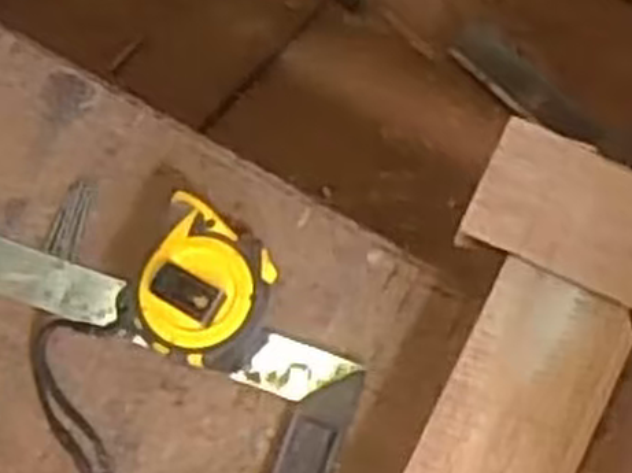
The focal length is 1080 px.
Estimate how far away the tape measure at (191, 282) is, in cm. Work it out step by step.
Opposite edges: (231, 222), (164, 357)
Physical size ~ 7.3 cm
Size in pixels = sqrt((231 - 164)**2 + (357 - 222)**2) = 151 px
Distance from the camera = focal length * physical size / size in pixels = 1080 * 7.3 / 151 = 52.2 cm
